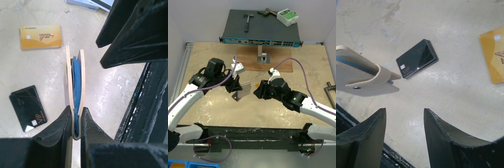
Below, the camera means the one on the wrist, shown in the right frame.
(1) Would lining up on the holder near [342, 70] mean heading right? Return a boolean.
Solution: False
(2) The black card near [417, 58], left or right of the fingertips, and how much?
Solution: Right by 0.027 m
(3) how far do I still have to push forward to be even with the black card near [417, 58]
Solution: Roughly 0.193 m
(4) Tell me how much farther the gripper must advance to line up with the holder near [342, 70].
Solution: Roughly 0.014 m
